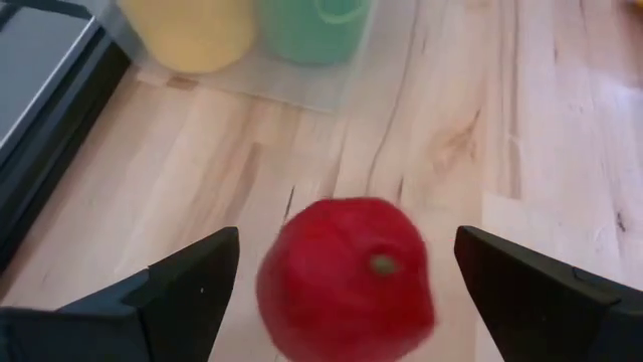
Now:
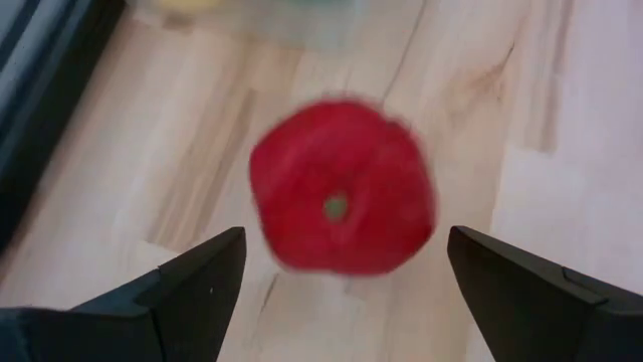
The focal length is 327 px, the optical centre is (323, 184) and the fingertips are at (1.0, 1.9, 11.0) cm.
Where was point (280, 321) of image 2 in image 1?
out of view
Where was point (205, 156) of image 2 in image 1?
[212, 205]
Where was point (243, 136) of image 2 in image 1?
[250, 185]
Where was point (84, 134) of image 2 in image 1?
[83, 184]
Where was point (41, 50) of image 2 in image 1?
[40, 110]
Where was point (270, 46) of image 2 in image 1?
[273, 104]
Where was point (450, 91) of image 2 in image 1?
[433, 147]
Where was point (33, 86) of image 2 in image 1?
[32, 140]
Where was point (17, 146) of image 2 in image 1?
[13, 192]
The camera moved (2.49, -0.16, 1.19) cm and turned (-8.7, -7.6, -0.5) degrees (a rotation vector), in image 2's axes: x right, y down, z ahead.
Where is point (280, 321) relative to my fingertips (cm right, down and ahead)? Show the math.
Same point in image 1: out of view, so can't triangulate
Depth ≈ 14.4 cm
Right of the camera = (x - centre x) · depth / focal length = (280 - 323) · 14.4 / 327 = -1.9 cm
Down from the camera = (y - centre y) · depth / focal length = (321 - 184) · 14.4 / 327 = 6.0 cm
Offset = (right, down, depth) - fingertips = (-1.9, 6.0, 14.4) - (1.0, 1.9, 11.0) = (-2.9, 4.1, 3.4) cm
Is that point where the fingertips would close? no
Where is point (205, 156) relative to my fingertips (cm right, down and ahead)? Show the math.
Same point in image 1: (212, 205)
Lens distortion: small
Without the rotation = (212, 205) rotated by (8.7, 7.6, 0.5) degrees = (258, 155)
Shift in x = 258 - 205 = 53 px
Pixels from centre = 258 - 323 = -65 px
Depth = (focal length · move right - pixels from centre · move ahead) / shift = (327 · 2.49 - (-65) · 1.19) / 53 = (814.23 - (-77.35)) / 53 = 891.58 / 53 = 16.8 cm
Right of the camera = (x - centre x) · depth / focal length = (205 - 323) · 16.8 / 327 = -6.1 cm
Down from the camera = (y - centre y) · depth / focal length = (156 - 184) · 16.8 / 327 = -1.4 cm
Offset = (right, down, depth) - fingertips = (-6.1, -1.4, 16.8) - (1.0, 1.9, 11.0) = (-7.1, -3.3, 5.8) cm
Is that point where the fingertips would close? no
